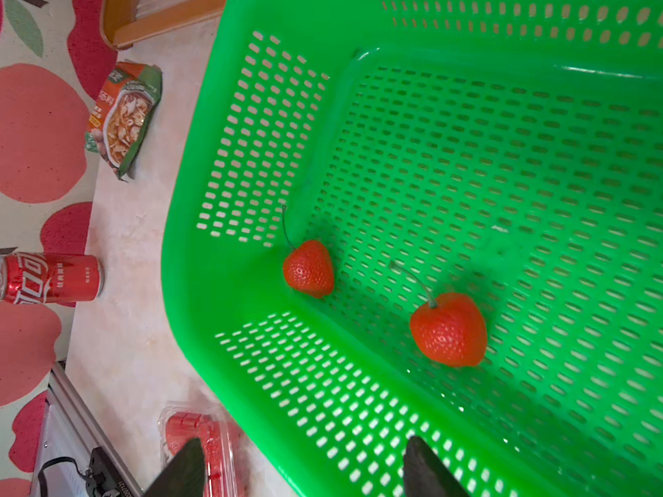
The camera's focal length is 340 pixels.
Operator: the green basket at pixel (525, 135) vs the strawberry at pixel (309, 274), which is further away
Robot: The strawberry.
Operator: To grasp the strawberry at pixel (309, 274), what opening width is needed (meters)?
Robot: About 0.037 meters.
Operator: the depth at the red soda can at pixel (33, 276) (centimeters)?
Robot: About 44.6 centimeters.
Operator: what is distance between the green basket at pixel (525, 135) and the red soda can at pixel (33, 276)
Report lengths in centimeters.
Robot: About 54.6 centimeters.
